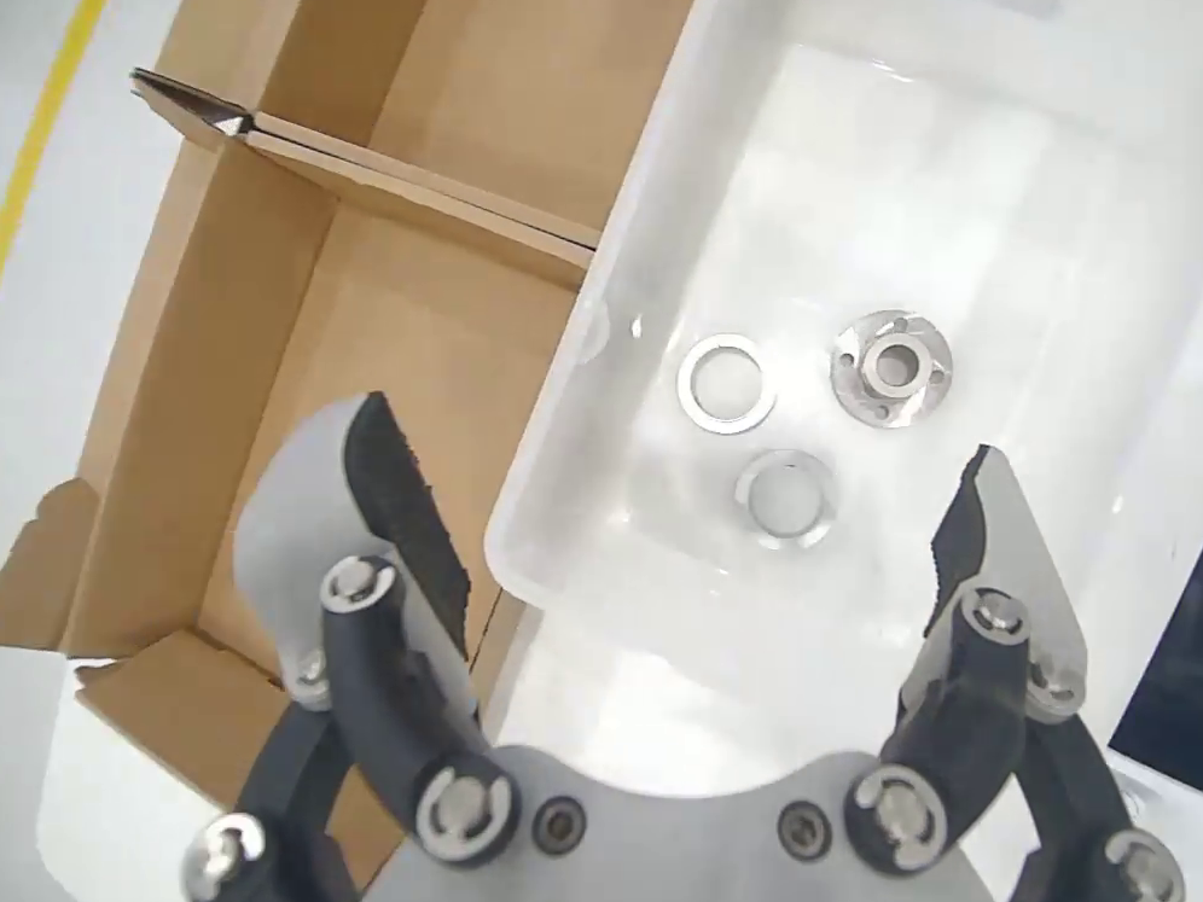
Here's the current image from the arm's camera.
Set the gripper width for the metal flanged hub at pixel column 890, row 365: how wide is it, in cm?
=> Approximately 5.5 cm
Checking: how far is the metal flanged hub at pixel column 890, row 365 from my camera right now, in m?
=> Approximately 0.267 m
